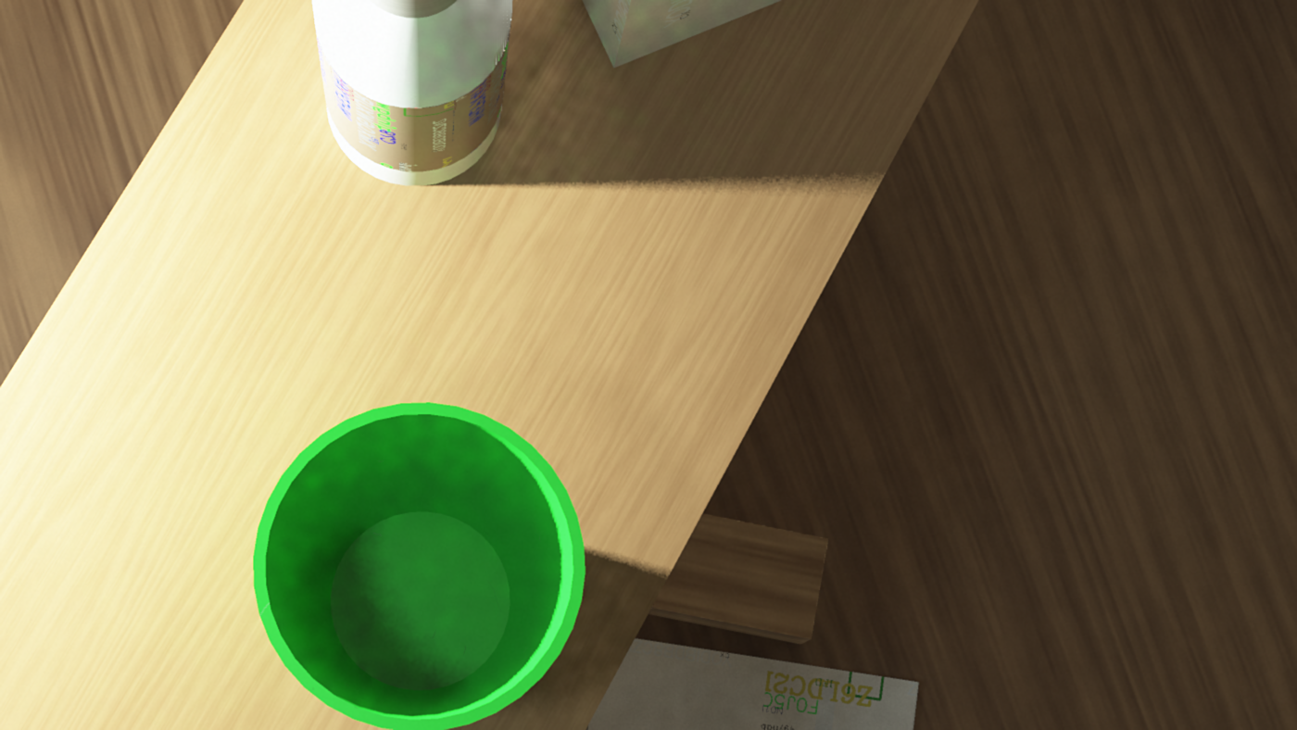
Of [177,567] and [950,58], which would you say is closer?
[177,567]

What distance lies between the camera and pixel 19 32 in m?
1.129

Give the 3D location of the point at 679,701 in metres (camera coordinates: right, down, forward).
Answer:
(0.015, 0.163, 1.075)

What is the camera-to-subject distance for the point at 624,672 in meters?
1.075

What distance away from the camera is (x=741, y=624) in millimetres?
1072

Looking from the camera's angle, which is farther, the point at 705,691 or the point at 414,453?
the point at 705,691

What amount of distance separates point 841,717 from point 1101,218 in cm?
30.0

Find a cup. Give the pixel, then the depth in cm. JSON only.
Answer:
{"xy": [419, 566], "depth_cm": 63.7}

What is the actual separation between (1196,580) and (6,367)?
60.7 centimetres

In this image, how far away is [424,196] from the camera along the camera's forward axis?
0.664 meters

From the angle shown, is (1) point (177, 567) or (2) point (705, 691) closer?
(1) point (177, 567)

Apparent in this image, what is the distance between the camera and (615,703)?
3.517ft

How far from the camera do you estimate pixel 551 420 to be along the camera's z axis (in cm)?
65.4

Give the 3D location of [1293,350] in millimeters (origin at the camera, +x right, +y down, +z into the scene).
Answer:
(338, -8, 1162)

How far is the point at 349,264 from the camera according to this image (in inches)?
25.87

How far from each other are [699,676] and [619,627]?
0.443 metres

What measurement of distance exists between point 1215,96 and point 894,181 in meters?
0.183

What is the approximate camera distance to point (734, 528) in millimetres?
1081
